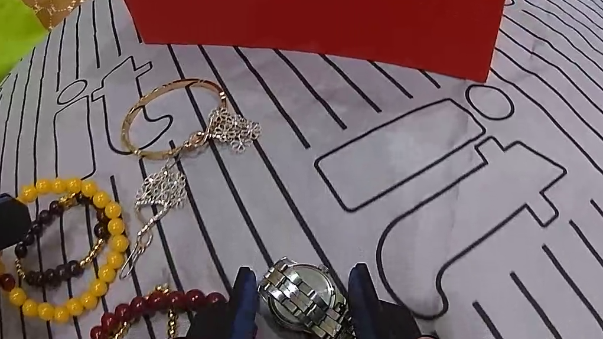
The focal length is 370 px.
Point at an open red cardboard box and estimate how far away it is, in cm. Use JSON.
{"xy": [313, 10], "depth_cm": 16.9}
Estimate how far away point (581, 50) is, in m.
0.172
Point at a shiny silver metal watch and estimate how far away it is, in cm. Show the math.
Location: (301, 300)
Edges: (304, 332), (331, 277)
Size in the image = sqrt((331 - 304)**2 + (332 - 277)**2) = 61 px
True size ~ 2.1 cm
Depth = focal length * true size / size in the image = 370 * 2.1 / 61 = 12.7 cm
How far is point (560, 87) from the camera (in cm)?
15.8
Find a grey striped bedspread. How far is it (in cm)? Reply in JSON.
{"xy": [537, 323], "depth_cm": 10.5}
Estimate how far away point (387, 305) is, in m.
0.097
